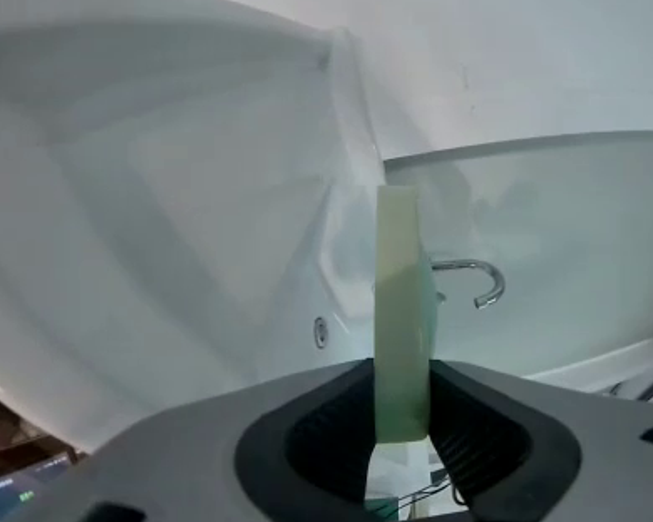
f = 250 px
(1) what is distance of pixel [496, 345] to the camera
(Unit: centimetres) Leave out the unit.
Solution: 104.3
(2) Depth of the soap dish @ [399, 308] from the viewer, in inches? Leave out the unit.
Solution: 4.1
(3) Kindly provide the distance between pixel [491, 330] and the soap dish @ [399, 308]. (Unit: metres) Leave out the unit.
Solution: 1.152
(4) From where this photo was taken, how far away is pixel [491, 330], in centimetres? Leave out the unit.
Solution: 96.8
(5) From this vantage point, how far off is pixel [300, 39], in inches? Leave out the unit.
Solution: 9.5
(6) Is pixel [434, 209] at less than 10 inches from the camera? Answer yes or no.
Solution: no
